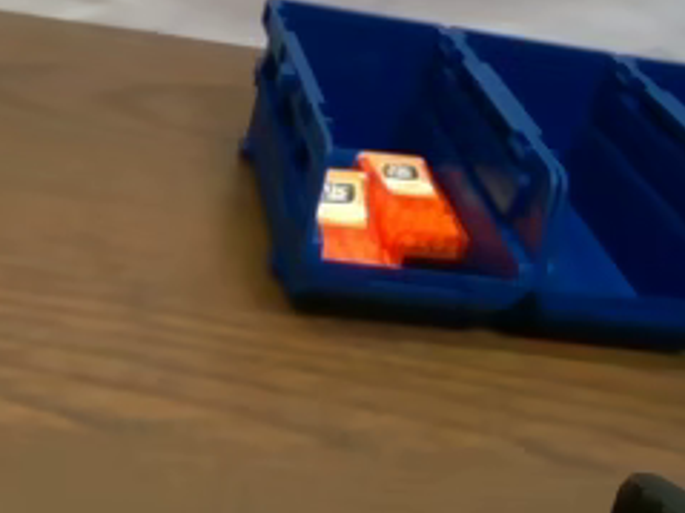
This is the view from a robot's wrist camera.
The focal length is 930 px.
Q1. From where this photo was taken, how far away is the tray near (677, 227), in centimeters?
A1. 46.7 centimeters.

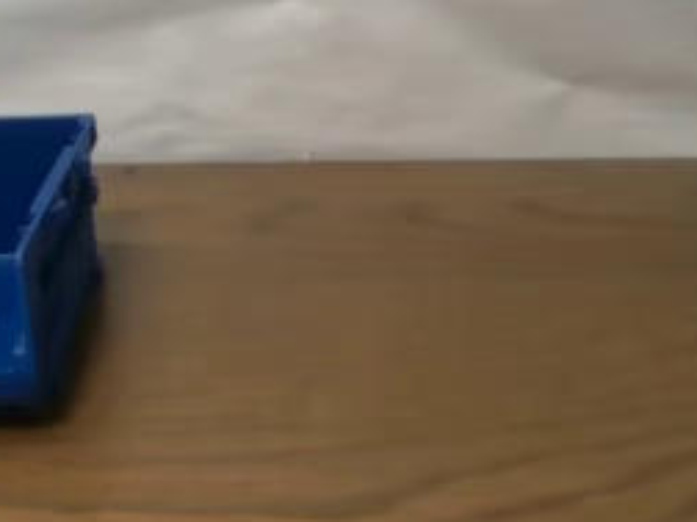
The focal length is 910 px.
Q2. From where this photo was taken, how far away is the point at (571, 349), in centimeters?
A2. 42.9 centimeters.

